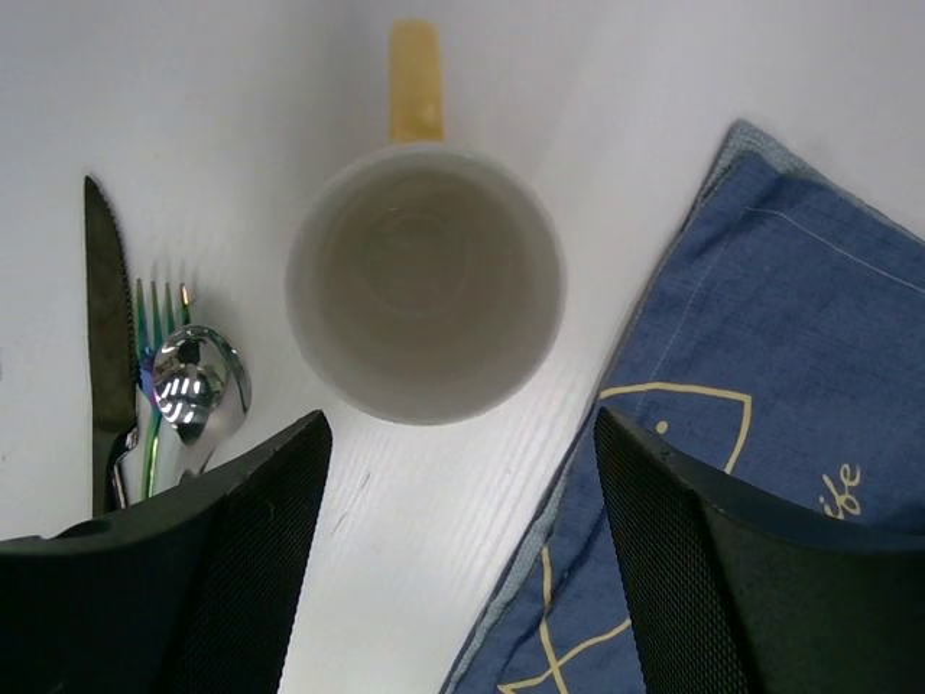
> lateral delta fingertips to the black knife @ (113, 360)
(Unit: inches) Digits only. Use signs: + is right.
-6.0
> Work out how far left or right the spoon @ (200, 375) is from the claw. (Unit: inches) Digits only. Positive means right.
-4.2
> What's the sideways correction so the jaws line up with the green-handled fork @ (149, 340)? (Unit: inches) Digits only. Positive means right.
-5.4
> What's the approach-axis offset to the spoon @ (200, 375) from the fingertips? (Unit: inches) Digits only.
2.2
